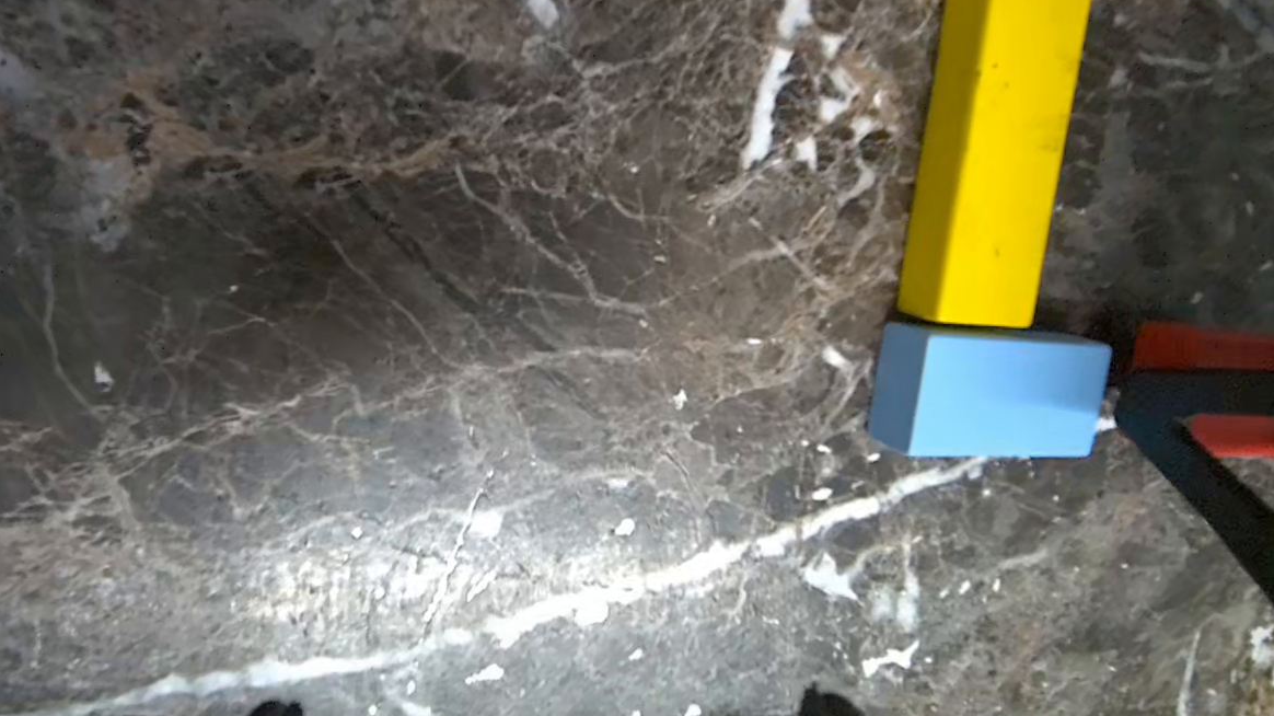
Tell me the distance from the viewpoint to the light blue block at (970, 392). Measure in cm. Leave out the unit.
17.5
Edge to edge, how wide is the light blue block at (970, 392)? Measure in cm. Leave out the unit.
2.9
